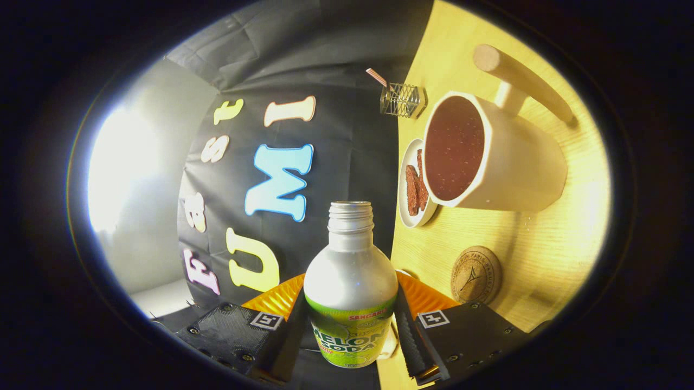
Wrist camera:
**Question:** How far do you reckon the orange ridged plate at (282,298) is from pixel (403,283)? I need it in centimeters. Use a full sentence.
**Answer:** From the orange ridged plate at (282,298) to pixel (403,283) it is 8.5 centimeters.

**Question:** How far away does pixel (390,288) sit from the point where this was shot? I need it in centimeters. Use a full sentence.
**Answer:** The camera's distance to pixel (390,288) comes out to 9.5 centimeters.

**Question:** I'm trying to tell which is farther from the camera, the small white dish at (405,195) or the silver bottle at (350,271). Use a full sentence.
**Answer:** Of the small white dish at (405,195) and the silver bottle at (350,271), the one with the larger depth is the small white dish.

